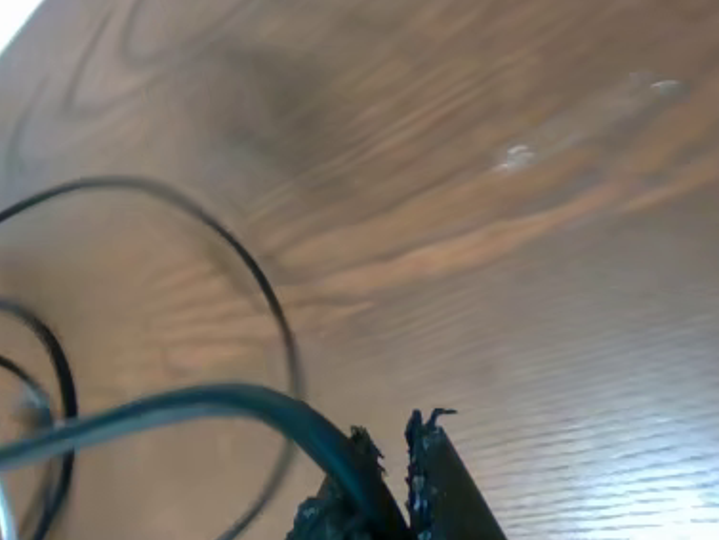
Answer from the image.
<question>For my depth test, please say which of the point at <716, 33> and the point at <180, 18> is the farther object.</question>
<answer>the point at <180, 18></answer>
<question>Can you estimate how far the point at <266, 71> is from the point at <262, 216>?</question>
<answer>3.5 inches</answer>
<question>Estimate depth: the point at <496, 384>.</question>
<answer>12.1 inches</answer>
